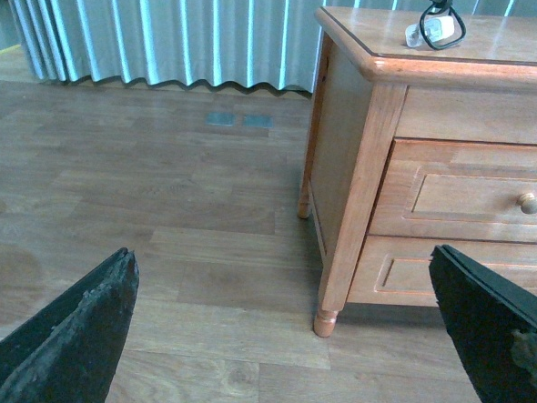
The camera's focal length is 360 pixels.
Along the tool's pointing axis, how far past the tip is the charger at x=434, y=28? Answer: Roughly 34.4 cm ahead of the tips.
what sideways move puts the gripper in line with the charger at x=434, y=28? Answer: 19.4 cm right to line up with the charger at x=434, y=28.
